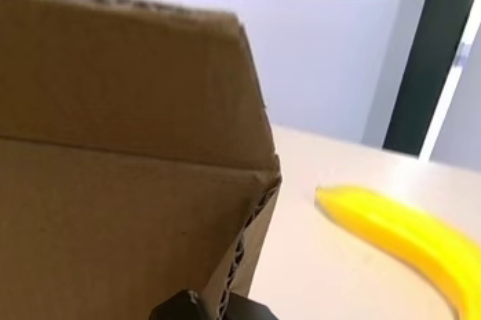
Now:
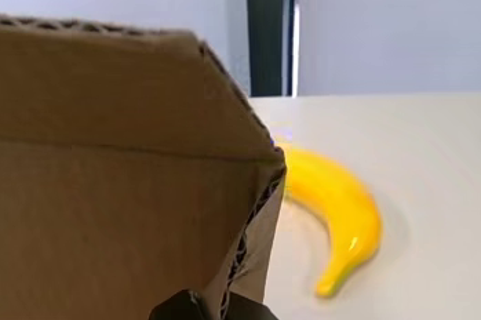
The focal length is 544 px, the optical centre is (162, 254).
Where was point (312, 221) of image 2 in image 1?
[443, 305]
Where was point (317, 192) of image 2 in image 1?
[457, 276]
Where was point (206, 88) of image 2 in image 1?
on the gripper
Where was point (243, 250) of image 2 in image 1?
on the gripper
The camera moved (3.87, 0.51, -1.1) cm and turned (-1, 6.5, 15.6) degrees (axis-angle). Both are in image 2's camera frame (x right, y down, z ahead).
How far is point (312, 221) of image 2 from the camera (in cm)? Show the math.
Same point in image 1: (443, 305)
Lens distortion: small
Without the rotation = (443, 305) rotated by (1, -6.5, -15.6) degrees = (371, 228)
Parallax in x = 371 - 312 = 59 px
Pixels from centre = 371 - 162 = 209 px
Depth = (focal length * move right - pixels from centre * move ahead) / parallax = (544 * 3.87 - 209 * (-1.1)) / 59 = (2105.28 - (-229.9)) / 59 = 2335.18 / 59 = 39.6 cm
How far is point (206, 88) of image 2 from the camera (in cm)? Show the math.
Same point in image 1: it moves with the camera, so can't triangulate
Estimated depth: about 6.9 cm
